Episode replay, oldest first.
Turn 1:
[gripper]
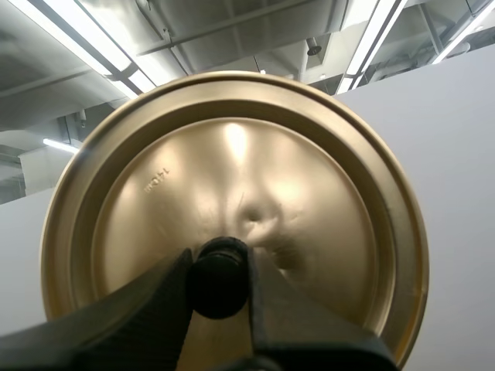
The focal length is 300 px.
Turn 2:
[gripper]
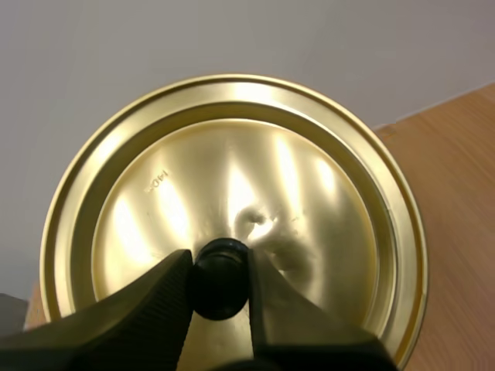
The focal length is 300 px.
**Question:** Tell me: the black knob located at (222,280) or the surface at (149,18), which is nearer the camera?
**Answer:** black knob located at (222,280)

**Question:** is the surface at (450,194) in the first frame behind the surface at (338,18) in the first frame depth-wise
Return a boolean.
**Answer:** false

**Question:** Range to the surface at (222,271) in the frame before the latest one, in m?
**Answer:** 0.11

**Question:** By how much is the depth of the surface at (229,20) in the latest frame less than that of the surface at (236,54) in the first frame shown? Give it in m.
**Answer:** 1.98

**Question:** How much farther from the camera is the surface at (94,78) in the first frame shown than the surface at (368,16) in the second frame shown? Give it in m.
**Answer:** 1.93

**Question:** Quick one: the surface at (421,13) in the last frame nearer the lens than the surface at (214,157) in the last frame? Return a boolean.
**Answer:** false

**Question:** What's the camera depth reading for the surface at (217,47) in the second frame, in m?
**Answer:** 0.31

